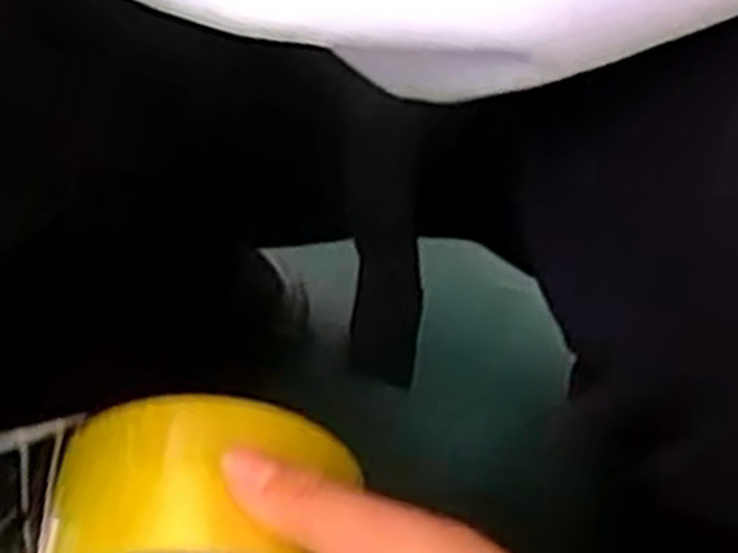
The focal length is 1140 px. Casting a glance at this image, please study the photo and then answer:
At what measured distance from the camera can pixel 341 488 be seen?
1.048 ft

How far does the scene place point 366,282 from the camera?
0.50 meters

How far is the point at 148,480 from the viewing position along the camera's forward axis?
13.70 inches

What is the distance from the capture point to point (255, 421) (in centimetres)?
35.8

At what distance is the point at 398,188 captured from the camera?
0.45 meters
